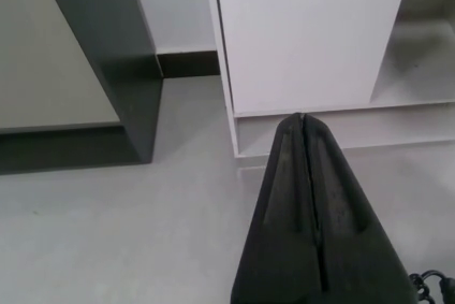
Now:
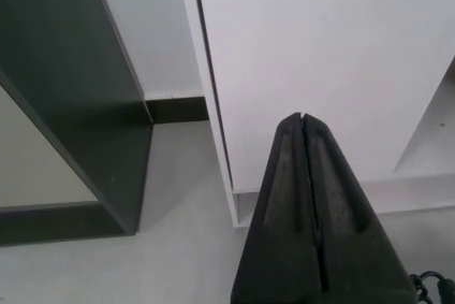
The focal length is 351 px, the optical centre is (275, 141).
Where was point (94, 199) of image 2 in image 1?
[117, 120]
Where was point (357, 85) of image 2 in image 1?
[333, 6]
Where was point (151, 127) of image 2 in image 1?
[162, 81]
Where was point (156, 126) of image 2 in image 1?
[166, 80]
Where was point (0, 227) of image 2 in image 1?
[34, 157]
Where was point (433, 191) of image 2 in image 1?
[410, 128]
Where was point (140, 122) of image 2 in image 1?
[151, 77]
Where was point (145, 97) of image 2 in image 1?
[157, 51]
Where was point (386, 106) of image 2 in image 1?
[358, 28]
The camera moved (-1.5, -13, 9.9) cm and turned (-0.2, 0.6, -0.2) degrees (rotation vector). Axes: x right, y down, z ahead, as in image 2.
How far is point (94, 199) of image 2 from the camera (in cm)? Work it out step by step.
In image 1: (117, 120)
Lens distortion: small
Without the rotation = (117, 120) rotated by (0.2, -0.6, 0.2) degrees = (113, 118)
Parallax in y = 118 - 199 = -81 px
Pixels from centre = 118 - 141 = -23 px
Depth = (focal length · move down - pixels from centre · move ahead) / parallax = (351 · (-13) - (-23) · 9.9) / (-81) = (-4563 - (-227.7)) / (-81) = -4335.3 / (-81) = 53.5 cm
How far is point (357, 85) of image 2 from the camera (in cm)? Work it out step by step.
In image 1: (333, 6)
Lens distortion: small
Without the rotation = (333, 6) rotated by (0.2, -0.6, 0.2) degrees = (330, 5)
Parallax in y = 5 - 85 = -80 px
Pixels from centre = 5 - 141 = -136 px
Depth = (focal length · move down - pixels from centre · move ahead) / parallax = (351 · (-13) - (-136) · 9.9) / (-80) = (-4563 - (-1346.4)) / (-80) = -3216.6 / (-80) = 40.2 cm
